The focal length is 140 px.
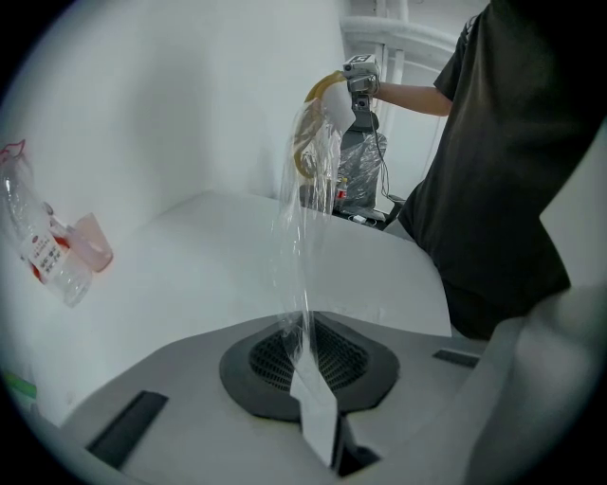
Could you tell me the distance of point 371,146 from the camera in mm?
809

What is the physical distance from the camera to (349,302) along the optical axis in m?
0.160

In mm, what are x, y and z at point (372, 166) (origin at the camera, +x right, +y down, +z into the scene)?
(459, -518, 857)

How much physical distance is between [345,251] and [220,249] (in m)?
0.196

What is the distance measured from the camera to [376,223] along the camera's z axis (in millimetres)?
846

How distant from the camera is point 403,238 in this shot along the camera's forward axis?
26.3 cm

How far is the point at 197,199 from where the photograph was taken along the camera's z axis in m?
0.324

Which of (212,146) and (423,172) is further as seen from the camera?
(423,172)

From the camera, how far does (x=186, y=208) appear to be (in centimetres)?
28.6

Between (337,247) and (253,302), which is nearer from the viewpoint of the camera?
(253,302)

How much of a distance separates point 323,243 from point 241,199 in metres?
0.242

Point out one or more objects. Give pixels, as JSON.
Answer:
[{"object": "clear plastic bag", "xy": [305, 217]}, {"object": "footwear", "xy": [319, 115]}]

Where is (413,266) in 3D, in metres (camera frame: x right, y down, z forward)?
(0.188, 0.043, 0.211)

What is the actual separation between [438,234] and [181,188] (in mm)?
567

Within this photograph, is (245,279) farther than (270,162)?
No

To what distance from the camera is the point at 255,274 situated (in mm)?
171

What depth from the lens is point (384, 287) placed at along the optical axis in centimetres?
18.0

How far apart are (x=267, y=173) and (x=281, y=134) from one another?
0.642 feet
